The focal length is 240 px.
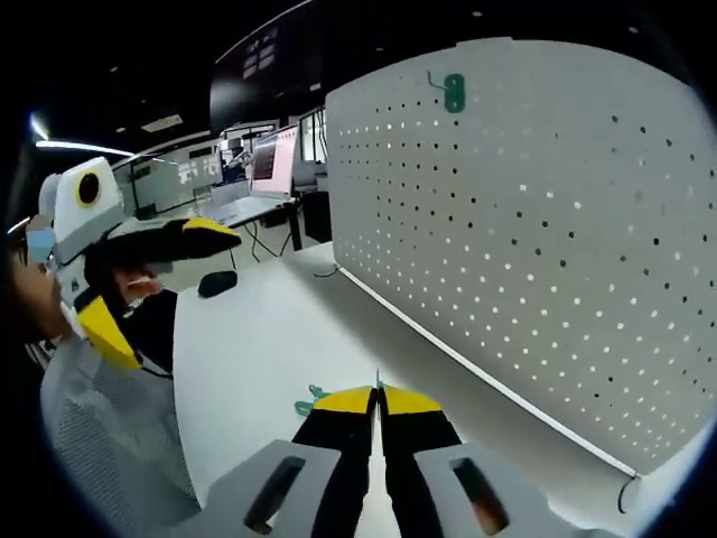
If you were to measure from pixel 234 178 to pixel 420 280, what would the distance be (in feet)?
15.694

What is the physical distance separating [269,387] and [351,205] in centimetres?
31.5

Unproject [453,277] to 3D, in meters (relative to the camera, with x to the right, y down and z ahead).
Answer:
(0.093, 0.003, 0.265)

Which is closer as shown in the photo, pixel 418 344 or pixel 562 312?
pixel 562 312

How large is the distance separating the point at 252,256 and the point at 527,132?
2834 millimetres

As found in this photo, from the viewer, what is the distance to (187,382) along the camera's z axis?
0.235 metres

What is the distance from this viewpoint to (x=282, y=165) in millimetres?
655

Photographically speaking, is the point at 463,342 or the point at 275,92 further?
the point at 275,92

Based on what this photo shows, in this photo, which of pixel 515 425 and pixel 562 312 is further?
pixel 515 425

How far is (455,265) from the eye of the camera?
25.7 centimetres

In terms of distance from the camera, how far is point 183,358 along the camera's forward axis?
27.3 cm

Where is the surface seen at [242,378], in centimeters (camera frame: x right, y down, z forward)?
(-17.5, 13.9, 26.1)

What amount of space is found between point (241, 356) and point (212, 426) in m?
0.121

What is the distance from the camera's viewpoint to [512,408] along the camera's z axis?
21.5cm

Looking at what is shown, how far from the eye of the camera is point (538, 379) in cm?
19.4

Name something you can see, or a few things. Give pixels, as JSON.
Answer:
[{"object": "green hook", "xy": [305, 406]}, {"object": "black cable", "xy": [328, 275]}]

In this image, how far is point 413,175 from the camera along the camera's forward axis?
0.264 meters

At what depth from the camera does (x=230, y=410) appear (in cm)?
21.4
